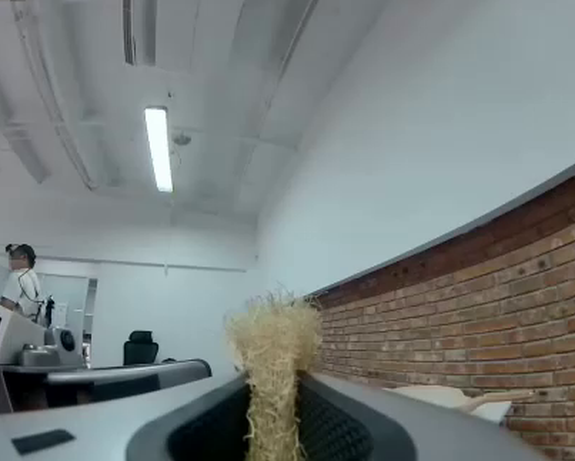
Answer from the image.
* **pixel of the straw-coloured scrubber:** x=273, y=328
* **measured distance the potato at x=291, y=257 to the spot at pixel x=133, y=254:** no potato visible
